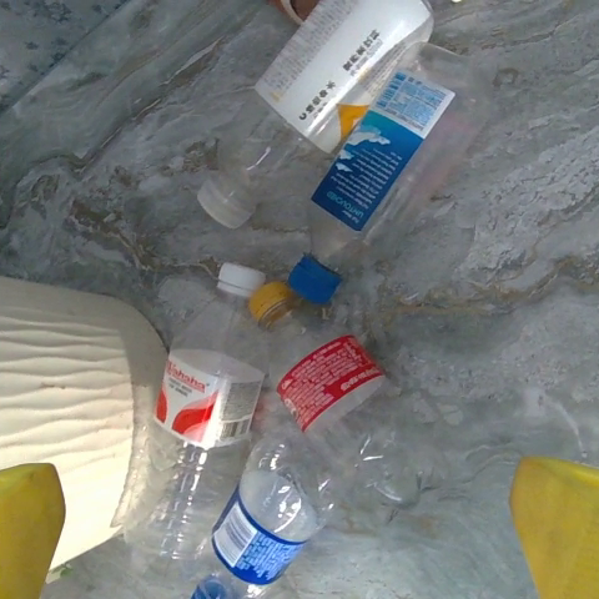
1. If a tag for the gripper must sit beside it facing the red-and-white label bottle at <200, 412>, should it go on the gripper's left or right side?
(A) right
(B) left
B
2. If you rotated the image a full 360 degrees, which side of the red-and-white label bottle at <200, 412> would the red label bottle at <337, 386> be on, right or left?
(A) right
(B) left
A
